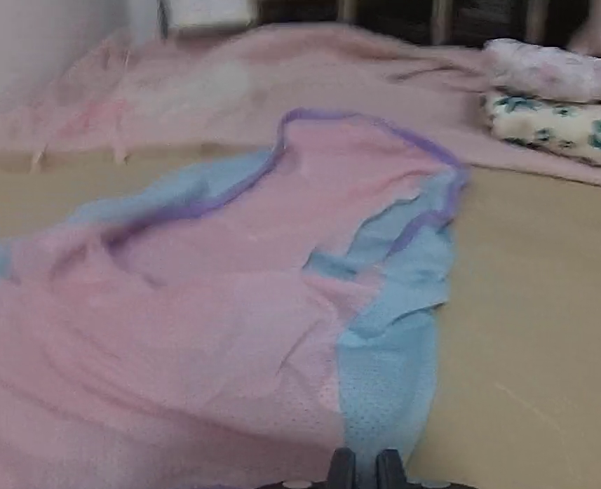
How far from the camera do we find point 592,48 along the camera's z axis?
0.572 m

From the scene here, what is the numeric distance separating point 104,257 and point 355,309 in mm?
159

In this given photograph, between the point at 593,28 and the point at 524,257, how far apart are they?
467 millimetres

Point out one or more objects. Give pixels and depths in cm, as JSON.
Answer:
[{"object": "dusty pink blanket", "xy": [299, 69], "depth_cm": 60.4}, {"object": "garment", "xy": [174, 309], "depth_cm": 22.9}]

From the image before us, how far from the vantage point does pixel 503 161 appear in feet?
1.359

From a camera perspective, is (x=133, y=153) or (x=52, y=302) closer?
(x=52, y=302)

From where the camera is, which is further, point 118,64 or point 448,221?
point 118,64

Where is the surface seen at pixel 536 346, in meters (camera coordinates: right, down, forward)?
(0.109, 0.046, 0.223)

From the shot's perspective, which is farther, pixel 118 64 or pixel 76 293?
pixel 118 64

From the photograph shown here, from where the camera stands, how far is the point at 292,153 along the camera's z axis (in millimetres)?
449

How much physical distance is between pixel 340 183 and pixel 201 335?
0.680ft

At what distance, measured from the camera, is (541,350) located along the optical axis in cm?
22.1

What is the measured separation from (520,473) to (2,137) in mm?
628

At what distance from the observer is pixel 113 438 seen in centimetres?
17.1

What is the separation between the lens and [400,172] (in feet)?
1.330

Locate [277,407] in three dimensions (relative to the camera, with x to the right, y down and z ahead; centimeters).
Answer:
(-0.9, 5.7, 17.9)

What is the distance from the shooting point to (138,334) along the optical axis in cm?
21.6

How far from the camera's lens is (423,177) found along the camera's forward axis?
39.4cm
